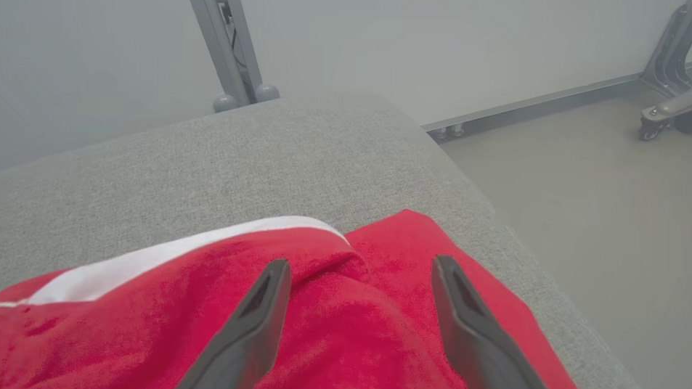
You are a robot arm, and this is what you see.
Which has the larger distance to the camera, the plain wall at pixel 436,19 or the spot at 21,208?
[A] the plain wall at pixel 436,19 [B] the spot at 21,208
A
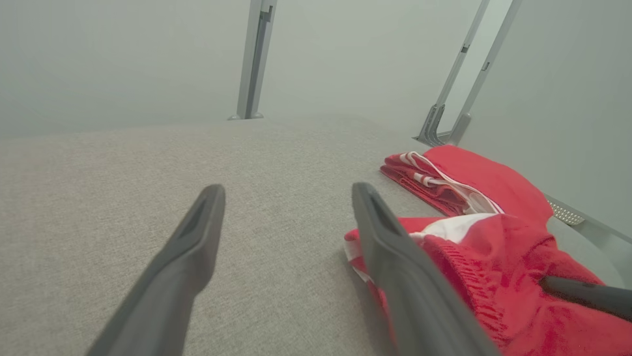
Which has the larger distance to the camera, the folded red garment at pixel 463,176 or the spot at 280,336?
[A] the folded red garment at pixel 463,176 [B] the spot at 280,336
A
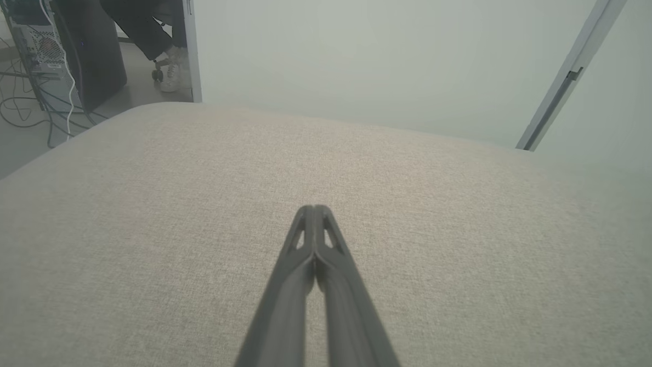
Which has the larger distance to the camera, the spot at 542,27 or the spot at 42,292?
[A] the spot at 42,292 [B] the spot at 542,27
B
